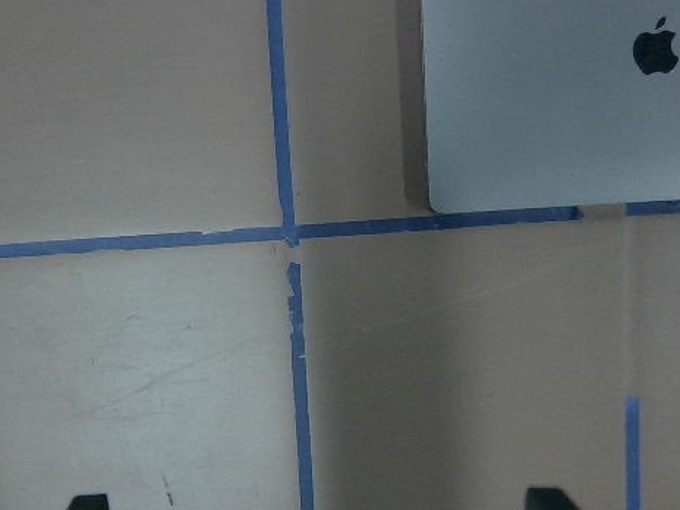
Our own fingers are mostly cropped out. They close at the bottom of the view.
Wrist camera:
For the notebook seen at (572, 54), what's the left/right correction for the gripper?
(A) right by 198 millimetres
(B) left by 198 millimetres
A
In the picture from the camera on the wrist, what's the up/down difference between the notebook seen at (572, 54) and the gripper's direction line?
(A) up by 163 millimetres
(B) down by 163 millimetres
A
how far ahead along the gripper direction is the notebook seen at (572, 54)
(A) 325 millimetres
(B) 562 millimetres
A
